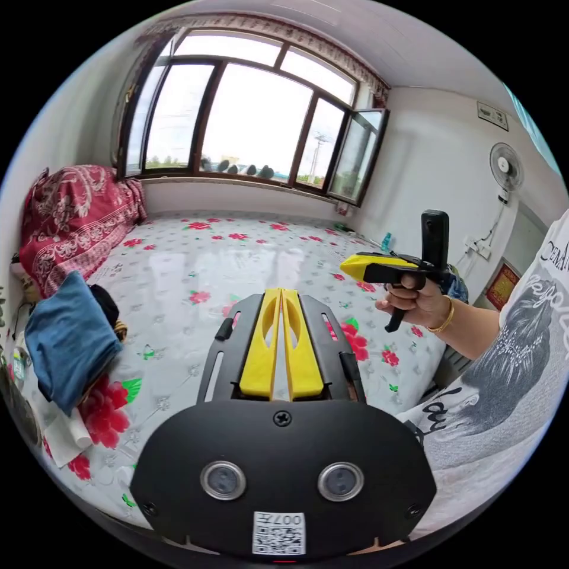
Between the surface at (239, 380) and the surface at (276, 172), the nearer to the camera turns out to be the surface at (239, 380).
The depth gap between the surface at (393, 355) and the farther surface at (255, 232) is 0.79 m.
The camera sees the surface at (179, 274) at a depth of 0.66 m.
